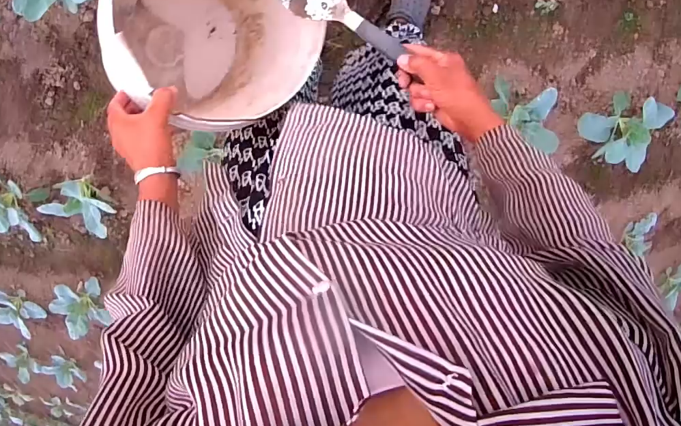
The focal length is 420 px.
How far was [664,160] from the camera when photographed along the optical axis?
1401mm

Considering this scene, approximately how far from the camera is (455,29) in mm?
1104

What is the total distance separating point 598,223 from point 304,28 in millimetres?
475

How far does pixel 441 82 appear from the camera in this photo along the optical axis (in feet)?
1.418

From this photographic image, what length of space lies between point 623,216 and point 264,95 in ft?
5.182

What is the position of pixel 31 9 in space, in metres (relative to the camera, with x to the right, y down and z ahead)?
(-0.761, -0.467, 0.728)

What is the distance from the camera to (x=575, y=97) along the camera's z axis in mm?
1166

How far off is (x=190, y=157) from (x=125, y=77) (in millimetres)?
800

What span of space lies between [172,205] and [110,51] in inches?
7.78

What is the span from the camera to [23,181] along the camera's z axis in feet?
4.091

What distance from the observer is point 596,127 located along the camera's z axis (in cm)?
113.1

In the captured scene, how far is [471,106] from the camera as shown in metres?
0.432

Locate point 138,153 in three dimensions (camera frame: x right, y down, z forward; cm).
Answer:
(-21.4, -5.7, 40.6)

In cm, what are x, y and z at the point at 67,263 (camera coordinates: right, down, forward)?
(-118.9, 27.9, 156.8)

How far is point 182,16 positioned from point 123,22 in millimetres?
122

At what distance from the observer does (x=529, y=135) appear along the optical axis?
3.727ft

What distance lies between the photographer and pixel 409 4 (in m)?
1.001
